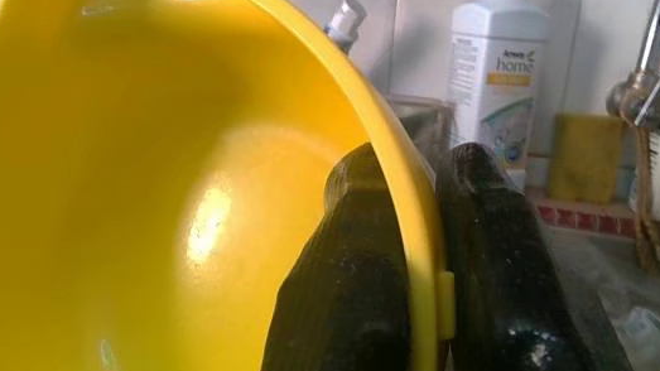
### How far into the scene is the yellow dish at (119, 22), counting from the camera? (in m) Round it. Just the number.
0.14

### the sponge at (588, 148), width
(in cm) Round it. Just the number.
6

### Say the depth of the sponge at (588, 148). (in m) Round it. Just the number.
0.51

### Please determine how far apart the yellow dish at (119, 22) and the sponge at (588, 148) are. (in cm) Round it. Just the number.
47

